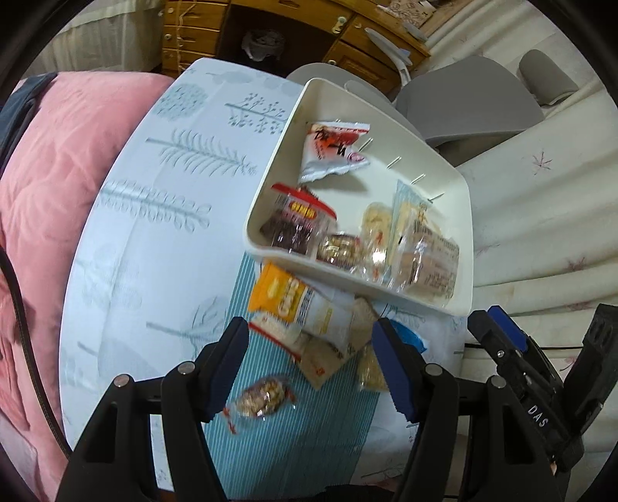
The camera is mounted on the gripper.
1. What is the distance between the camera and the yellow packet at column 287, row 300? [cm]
It's 23.0cm away.
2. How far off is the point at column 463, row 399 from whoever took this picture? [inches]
2.4in from the camera.
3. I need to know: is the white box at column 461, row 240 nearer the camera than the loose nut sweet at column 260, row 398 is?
no
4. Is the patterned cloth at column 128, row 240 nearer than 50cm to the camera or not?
yes
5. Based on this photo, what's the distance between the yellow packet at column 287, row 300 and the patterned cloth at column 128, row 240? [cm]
About 19.5cm apart.
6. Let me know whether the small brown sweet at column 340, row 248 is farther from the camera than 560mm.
no
